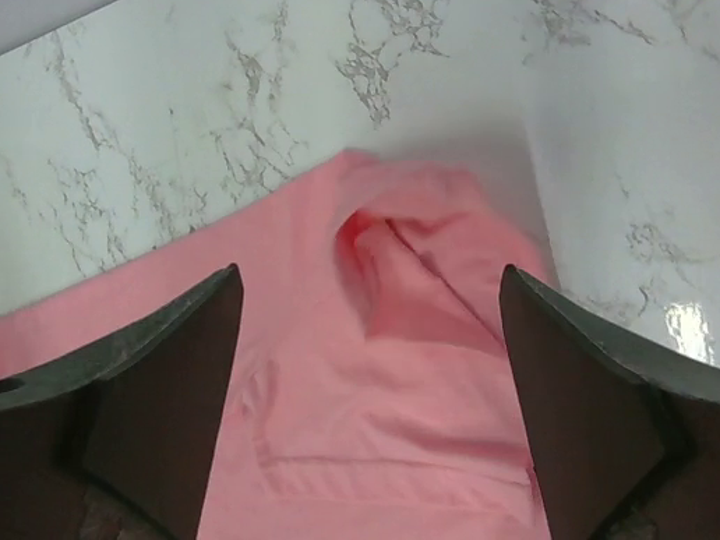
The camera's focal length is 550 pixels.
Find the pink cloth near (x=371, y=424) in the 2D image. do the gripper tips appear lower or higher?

The gripper tips are higher in the 2D image.

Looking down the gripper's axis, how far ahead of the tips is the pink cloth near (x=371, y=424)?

Estimated 1.1 in.

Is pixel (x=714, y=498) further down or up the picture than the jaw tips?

In the picture, pixel (x=714, y=498) appears further down.

